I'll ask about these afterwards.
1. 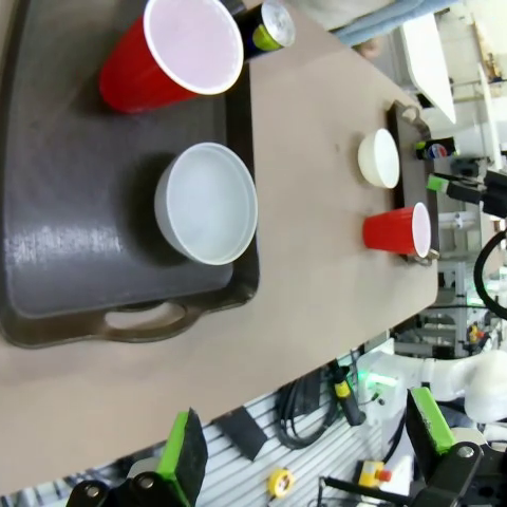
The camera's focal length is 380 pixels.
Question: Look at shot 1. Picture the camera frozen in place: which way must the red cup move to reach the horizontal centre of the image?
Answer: left

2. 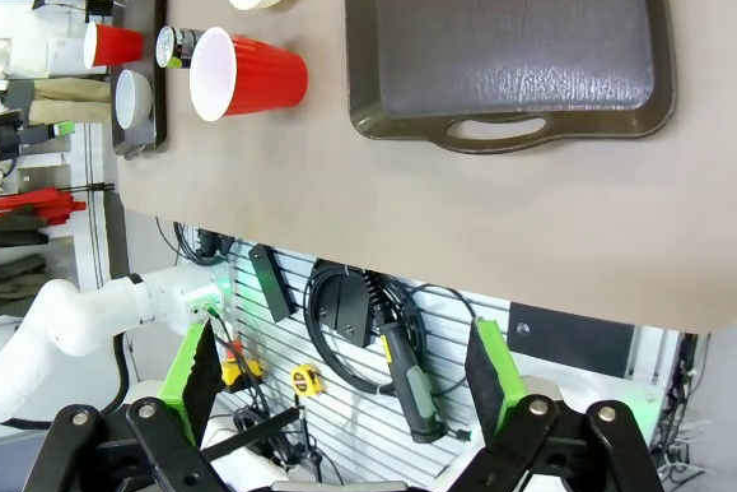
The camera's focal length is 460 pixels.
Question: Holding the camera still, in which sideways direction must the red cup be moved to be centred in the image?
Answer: right

